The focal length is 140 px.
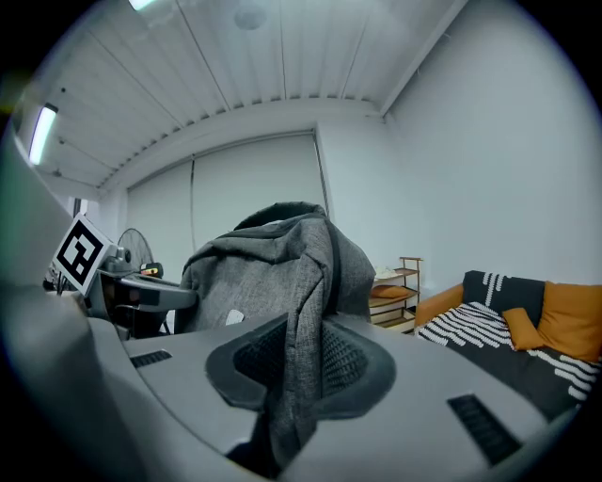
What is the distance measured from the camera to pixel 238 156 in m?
1.974

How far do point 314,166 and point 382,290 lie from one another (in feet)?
6.371

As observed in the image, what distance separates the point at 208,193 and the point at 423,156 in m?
3.173

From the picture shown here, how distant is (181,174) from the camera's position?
6.352 feet

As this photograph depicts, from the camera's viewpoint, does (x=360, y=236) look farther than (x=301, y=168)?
No

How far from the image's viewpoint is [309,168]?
2005mm

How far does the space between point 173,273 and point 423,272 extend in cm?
390.8

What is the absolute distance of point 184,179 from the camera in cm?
193.9

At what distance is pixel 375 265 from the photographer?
68.72 inches

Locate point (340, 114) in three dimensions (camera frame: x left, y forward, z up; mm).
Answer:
(-616, 1775, 2016)

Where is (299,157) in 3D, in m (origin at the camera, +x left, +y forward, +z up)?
(0.034, 2.005, 1.294)

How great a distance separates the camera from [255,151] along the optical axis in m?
1.984

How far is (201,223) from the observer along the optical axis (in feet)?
6.354

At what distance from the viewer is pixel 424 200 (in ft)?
5.169

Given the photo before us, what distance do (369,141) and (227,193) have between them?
2290 millimetres
